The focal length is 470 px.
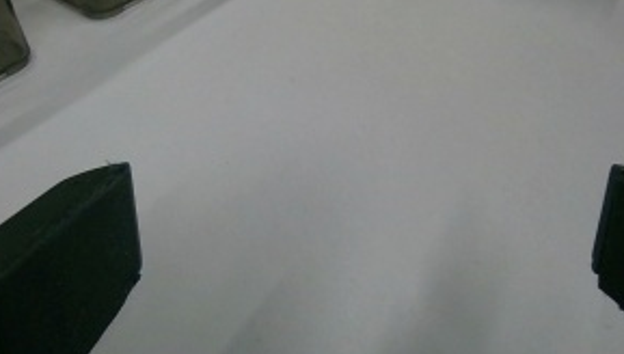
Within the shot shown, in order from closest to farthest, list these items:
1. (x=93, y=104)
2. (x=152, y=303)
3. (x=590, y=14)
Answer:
(x=152, y=303) < (x=93, y=104) < (x=590, y=14)

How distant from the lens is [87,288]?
0.073 metres

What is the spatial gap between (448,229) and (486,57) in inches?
4.09

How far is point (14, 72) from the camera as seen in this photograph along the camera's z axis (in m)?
0.184

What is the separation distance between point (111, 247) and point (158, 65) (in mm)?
134

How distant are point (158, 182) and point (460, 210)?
0.104 metres

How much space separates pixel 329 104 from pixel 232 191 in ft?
0.186

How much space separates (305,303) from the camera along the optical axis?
0.451 ft

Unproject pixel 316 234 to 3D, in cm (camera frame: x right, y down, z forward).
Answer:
(0.1, 1.8, 15.2)

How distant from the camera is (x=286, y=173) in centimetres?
16.6

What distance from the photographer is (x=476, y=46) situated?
0.729 feet

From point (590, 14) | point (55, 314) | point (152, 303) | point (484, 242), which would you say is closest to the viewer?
point (55, 314)

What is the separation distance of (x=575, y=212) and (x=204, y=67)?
15.5cm

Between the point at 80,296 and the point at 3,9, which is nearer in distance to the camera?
the point at 80,296

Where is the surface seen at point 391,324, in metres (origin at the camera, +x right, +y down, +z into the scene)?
(0.023, 0.042, 0.136)

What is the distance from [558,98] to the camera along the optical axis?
204 mm

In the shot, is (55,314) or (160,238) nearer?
(55,314)

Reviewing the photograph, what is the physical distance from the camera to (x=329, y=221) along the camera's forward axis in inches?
6.11

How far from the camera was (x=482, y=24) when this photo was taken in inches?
9.21

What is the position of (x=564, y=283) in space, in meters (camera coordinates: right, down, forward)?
(0.080, 0.034, 0.148)

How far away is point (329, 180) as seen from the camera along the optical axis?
0.543 ft

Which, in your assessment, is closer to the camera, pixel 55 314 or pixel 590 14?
pixel 55 314

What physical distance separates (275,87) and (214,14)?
0.059m
